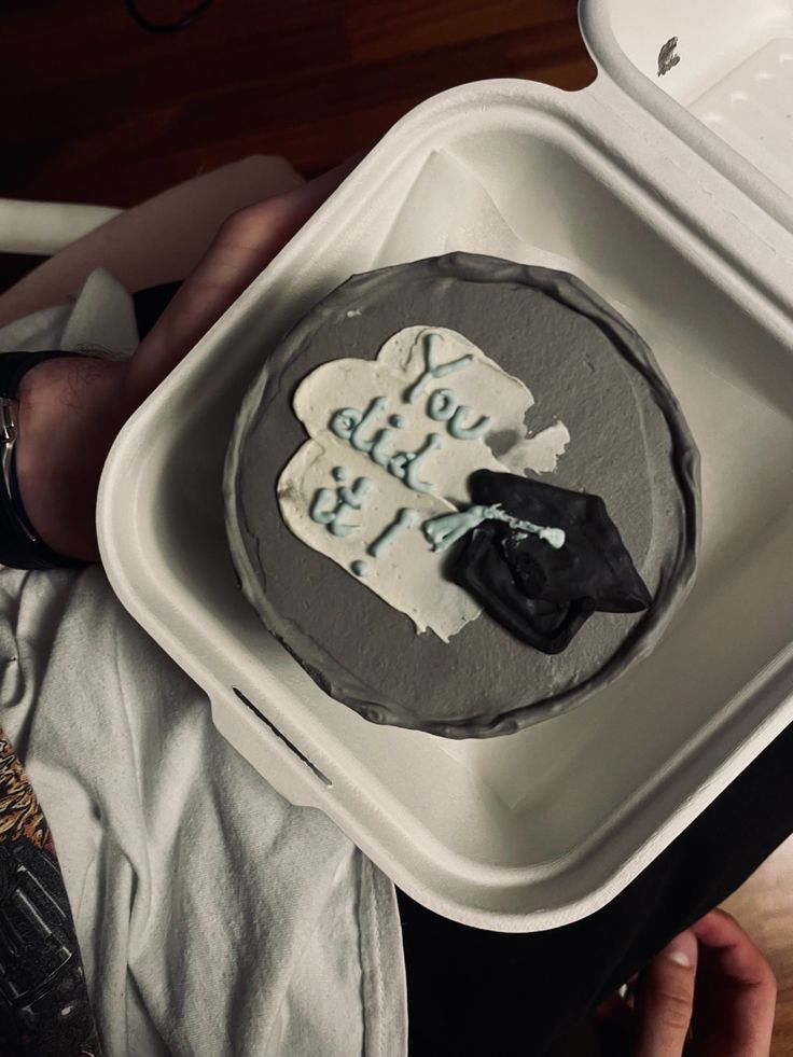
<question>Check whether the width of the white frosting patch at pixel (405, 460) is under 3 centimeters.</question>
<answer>no</answer>
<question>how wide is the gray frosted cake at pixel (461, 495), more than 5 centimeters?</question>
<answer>yes</answer>
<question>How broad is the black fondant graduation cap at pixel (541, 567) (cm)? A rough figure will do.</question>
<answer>I'd put it at 4 centimeters.</answer>
